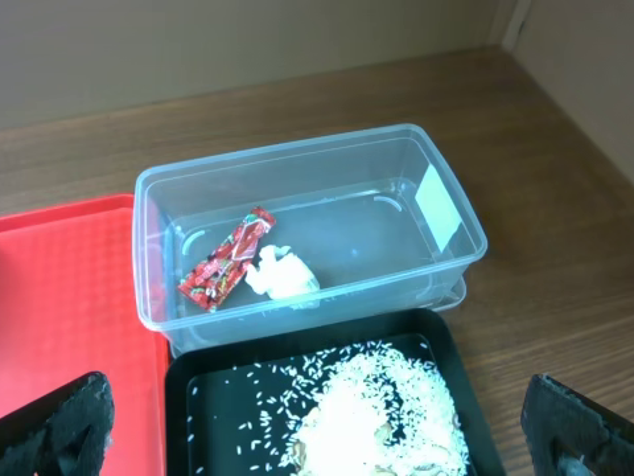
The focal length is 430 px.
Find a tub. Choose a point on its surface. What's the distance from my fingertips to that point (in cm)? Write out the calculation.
Where the fingertips would meet: at (316, 394), depth: about 9.5 cm
Tub: at (453, 212), depth: about 43.3 cm
Ahead = object depth - fingertip depth = 43.3 - 9.5 = 33.8 cm
Right of the fingertips: about 13.8 cm
Down from the fingertips: about -5.9 cm
Total distance = sqrt(ahead^2 + right^2 + down^2) = sqrt(33.8^2 + 13.8^2 + (-5.9)^2) = 37.0 cm
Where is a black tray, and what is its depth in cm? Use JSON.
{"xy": [215, 397], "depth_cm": 40.7}
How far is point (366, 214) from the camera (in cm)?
52.7
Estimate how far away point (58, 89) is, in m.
0.602
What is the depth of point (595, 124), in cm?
61.4
